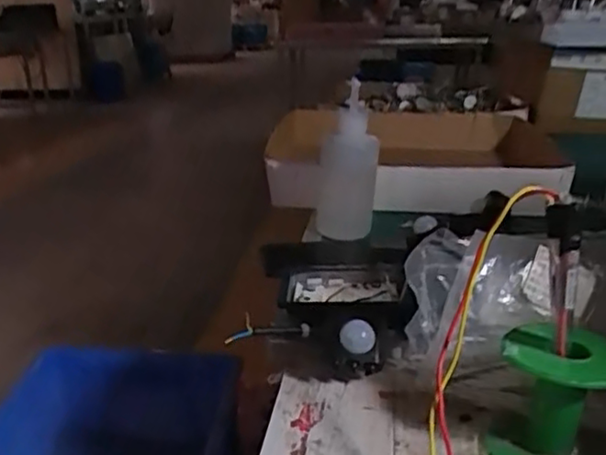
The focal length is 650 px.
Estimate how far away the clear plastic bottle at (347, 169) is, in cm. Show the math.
Edge pixels: (355, 77), (340, 240)
Real size ~ 18.9 cm
Size in the image = sqrt((355 - 340)**2 + (240 - 77)**2) = 164 px
Distance = focal length * real size / size in the image = 650 * 18.9 / 164 = 74.9 cm
